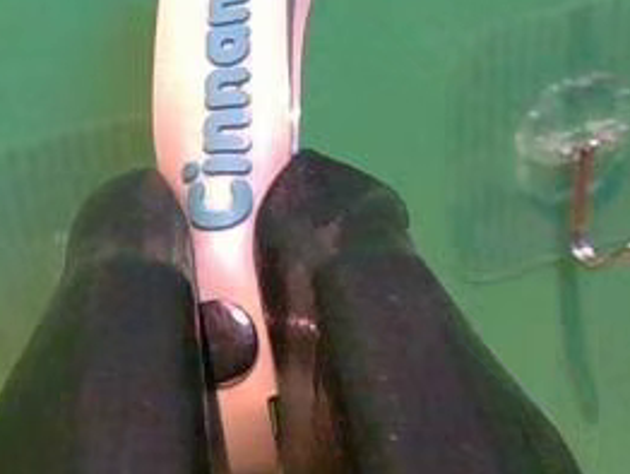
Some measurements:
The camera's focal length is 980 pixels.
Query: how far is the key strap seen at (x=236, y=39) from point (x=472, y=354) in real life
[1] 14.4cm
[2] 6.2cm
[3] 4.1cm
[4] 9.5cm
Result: [3] 4.1cm
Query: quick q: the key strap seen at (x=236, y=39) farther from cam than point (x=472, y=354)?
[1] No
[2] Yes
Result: [2] Yes
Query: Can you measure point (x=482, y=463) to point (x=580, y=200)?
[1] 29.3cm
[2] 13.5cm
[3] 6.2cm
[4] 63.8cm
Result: [2] 13.5cm
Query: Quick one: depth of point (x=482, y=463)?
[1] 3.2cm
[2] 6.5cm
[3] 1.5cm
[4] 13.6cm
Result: [2] 6.5cm
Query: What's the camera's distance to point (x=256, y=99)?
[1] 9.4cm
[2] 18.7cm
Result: [1] 9.4cm
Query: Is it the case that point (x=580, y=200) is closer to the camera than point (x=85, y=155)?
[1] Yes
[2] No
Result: [2] No
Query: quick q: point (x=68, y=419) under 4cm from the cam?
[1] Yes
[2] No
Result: [2] No
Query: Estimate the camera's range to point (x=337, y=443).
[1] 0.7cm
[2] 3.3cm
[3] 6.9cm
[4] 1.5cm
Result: [3] 6.9cm
